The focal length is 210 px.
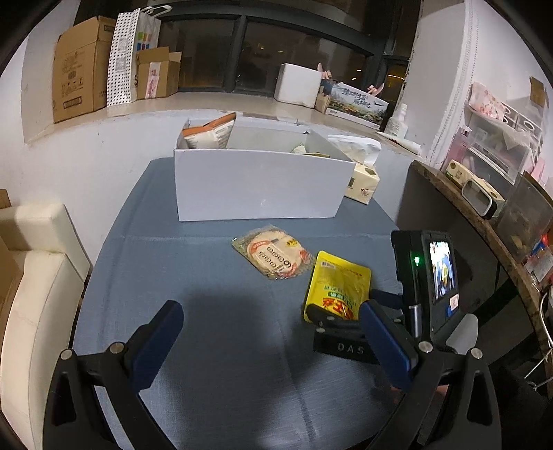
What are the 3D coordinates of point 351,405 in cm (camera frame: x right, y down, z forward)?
(8.3, 17.4, 16.2)

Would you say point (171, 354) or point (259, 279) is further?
point (259, 279)

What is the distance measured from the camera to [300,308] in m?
0.245

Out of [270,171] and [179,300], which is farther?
[270,171]

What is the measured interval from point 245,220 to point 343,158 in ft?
0.687

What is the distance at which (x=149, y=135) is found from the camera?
1.385 feet

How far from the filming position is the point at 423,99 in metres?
0.555

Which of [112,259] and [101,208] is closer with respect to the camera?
[112,259]

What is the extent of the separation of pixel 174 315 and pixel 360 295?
23.8 cm

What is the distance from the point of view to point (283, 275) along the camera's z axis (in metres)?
0.262

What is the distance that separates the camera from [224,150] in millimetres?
253

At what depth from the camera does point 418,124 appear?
0.619 meters

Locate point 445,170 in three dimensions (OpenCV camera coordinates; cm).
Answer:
(70.2, -28.2, 61.4)

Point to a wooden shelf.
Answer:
(484,225)

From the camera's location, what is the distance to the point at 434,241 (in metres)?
0.132

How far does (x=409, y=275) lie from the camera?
129 mm

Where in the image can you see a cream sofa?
(34,277)

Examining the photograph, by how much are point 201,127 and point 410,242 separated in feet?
0.876

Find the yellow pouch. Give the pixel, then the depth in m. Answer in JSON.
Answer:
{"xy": [335, 284], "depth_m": 0.268}

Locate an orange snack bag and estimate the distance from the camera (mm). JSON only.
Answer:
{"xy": [211, 133], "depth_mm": 247}

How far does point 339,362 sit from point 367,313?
0.474 ft
